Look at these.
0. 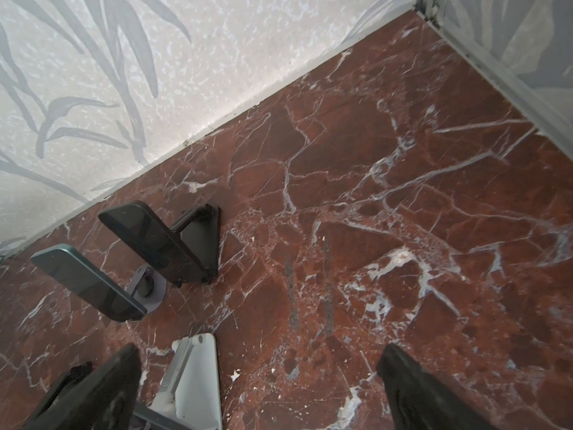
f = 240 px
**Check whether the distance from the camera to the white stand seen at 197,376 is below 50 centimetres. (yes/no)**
Yes

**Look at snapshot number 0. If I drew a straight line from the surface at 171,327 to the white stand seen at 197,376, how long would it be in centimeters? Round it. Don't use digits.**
Eight centimetres

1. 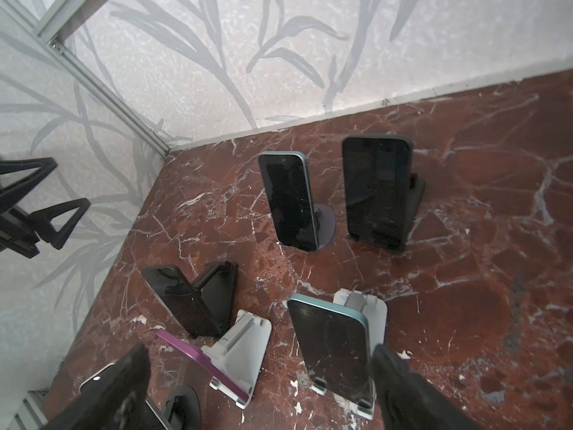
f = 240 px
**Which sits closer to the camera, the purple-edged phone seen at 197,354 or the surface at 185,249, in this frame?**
The purple-edged phone seen at 197,354

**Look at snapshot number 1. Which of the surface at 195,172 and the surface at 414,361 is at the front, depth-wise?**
The surface at 414,361

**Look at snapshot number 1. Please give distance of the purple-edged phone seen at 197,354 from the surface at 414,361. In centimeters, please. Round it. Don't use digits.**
Twenty-four centimetres

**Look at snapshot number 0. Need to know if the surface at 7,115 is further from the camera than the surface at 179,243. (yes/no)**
Yes

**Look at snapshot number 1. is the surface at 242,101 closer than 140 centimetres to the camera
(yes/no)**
Yes

